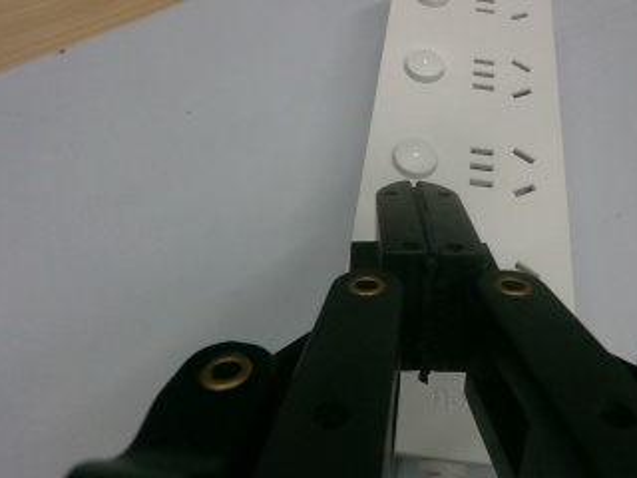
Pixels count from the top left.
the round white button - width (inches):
0.6
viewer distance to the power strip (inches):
6.1
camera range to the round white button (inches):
5.6
